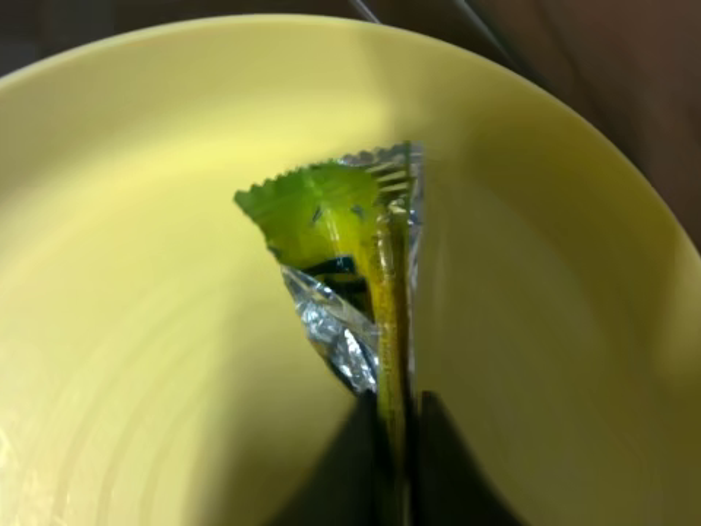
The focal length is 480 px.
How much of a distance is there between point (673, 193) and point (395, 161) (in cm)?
9.2

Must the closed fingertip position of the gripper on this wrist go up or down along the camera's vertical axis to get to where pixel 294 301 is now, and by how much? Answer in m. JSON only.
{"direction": "up", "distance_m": 0.026}

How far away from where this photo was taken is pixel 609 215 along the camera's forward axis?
0.104m

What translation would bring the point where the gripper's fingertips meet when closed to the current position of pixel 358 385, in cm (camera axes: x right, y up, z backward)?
(-0.6, 1.0, -0.2)

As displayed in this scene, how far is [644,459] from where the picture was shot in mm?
108

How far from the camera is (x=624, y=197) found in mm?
101

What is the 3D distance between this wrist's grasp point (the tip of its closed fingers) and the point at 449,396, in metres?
0.019

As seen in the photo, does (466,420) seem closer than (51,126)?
No

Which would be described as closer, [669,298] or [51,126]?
[51,126]

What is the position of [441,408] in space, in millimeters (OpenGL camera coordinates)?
(17, -27, -87)

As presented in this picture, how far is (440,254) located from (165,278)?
0.058 m

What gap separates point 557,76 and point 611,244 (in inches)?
2.03

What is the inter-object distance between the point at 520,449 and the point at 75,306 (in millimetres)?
98

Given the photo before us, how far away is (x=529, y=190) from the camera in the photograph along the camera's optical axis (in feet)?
0.347

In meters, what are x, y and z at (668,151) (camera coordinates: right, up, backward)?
(0.095, 0.033, -0.133)

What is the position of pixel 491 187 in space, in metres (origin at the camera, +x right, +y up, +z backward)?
(0.033, 0.017, -0.107)

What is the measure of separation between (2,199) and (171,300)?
3.1 cm

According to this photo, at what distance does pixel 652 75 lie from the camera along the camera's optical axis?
0.441ft

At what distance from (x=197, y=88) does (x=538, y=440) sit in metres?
0.105

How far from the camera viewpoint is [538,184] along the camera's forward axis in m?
0.105

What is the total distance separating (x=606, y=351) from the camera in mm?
111

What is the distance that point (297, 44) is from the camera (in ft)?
0.289

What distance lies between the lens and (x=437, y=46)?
0.091 metres

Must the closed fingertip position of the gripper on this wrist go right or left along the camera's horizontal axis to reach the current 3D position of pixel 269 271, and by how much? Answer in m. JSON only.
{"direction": "left", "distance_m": 0.024}
